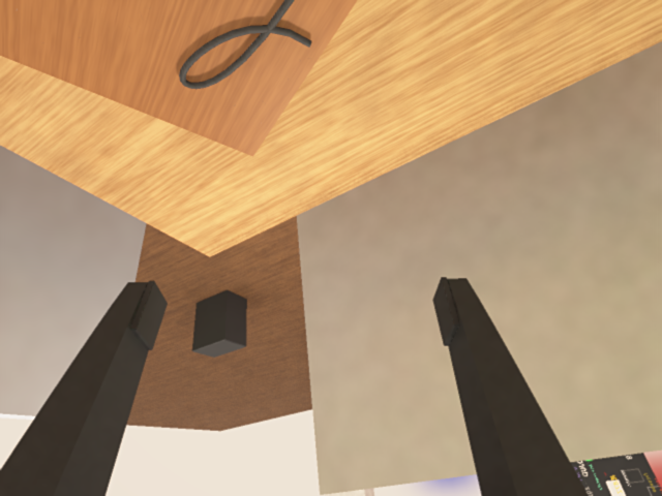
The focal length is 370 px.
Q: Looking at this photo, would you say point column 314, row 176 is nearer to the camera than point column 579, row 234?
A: yes
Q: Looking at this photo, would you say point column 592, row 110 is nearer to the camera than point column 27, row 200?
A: no
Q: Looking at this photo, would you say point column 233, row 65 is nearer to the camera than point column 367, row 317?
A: yes
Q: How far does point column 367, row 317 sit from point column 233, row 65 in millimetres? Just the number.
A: 503
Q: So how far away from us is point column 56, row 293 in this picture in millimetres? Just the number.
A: 545
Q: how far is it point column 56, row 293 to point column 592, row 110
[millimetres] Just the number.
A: 920
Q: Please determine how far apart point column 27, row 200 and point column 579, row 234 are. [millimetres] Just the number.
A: 843
